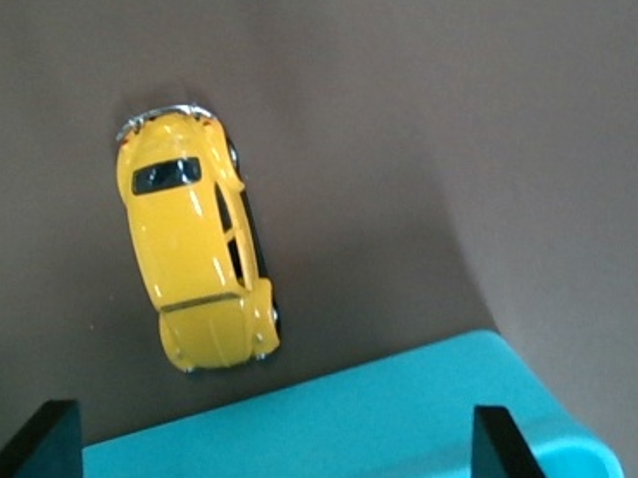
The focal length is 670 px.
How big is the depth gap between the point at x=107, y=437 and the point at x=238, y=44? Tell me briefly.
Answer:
4.5 cm.
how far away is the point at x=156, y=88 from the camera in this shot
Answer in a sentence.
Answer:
I'd estimate 26.8 cm.
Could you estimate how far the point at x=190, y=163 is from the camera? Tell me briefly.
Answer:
Looks like 24.1 cm.
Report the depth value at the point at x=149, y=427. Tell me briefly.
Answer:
Estimated at 30.6 cm.
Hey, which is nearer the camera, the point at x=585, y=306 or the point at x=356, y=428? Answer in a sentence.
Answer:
The point at x=356, y=428 is in front.
